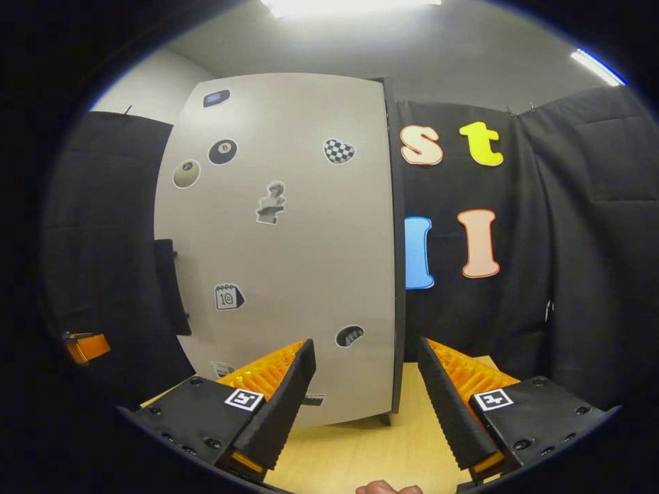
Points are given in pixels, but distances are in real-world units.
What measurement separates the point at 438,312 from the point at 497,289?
27.6cm

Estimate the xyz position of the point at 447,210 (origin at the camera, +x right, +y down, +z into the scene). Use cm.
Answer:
(45.4, -16.7, 76.0)

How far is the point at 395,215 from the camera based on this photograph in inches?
11.11

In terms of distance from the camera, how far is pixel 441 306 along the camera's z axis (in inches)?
29.27

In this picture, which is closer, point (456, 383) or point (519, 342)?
point (456, 383)

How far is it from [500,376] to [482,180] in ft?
3.125

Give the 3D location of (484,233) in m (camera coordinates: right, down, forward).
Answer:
(0.603, -0.065, 0.715)

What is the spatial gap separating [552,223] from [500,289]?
15.16 inches

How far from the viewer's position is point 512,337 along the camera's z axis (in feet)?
1.983

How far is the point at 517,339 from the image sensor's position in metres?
0.582

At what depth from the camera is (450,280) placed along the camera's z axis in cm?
74.0

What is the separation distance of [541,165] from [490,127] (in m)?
0.348

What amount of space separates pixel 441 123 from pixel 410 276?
0.810 metres

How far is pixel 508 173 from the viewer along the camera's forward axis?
68.7cm

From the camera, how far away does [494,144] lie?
714 mm

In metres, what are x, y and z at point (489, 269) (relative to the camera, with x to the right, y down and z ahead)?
(0.624, 0.102, 0.699)

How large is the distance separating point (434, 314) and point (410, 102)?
3.629 ft

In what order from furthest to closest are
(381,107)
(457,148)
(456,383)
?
(457,148) > (381,107) > (456,383)

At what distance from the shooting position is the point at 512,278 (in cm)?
65.3

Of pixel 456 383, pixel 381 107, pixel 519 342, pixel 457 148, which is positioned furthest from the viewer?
pixel 457 148

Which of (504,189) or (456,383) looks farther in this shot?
(504,189)

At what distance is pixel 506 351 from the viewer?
1.991 ft

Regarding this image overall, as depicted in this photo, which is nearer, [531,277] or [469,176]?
[531,277]
